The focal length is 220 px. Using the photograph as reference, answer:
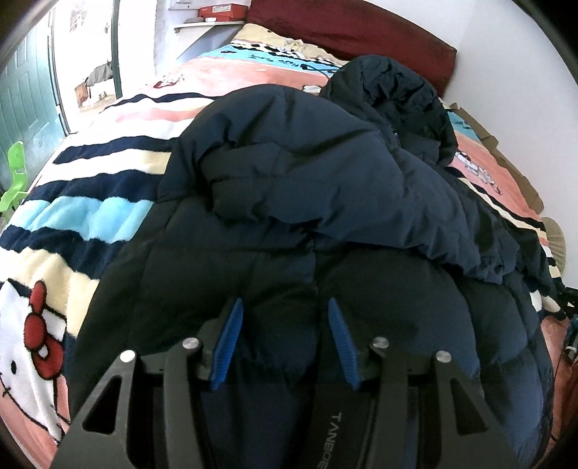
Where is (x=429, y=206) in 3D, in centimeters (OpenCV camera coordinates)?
(11.6, -3.0, 14.9)

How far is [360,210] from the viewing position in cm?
13.9

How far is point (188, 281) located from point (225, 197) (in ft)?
0.20

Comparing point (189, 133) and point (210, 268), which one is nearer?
point (210, 268)

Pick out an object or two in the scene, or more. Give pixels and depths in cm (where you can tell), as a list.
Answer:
- dark navy padded jacket (307,202): 13.6 cm
- striped cartoon blanket (72,216)

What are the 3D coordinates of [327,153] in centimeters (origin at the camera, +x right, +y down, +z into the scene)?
(3.0, -6.5, 14.7)

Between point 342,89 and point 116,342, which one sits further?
point 342,89

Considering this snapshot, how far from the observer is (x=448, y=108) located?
905mm

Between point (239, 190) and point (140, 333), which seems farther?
point (239, 190)

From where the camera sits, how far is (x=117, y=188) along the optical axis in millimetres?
178

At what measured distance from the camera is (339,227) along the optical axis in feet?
0.47

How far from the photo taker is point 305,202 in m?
0.14

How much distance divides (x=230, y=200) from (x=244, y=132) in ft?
0.20

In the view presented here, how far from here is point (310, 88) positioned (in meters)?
0.50

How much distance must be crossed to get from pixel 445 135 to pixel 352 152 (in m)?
0.41

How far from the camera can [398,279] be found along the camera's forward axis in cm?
13.3

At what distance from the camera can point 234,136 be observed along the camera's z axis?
0.16 meters

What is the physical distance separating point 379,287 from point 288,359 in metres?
0.07
